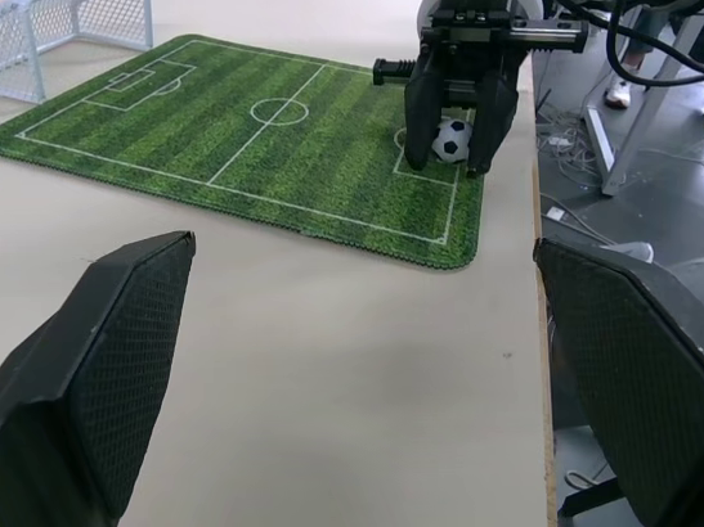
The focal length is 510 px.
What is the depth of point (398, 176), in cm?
24.4
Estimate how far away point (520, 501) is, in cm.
12.5
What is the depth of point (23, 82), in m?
0.30
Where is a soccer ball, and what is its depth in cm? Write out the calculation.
Location: (451, 144)
Opposite edges: (448, 162), (454, 119)
Size in the image = √((454 - 448)² + (162 - 119)²) = 43 px
Actual size ≈ 2.2 cm
Distance = focal length · actual size / size in the image = 510 · 2.2 / 43 = 26.1 cm
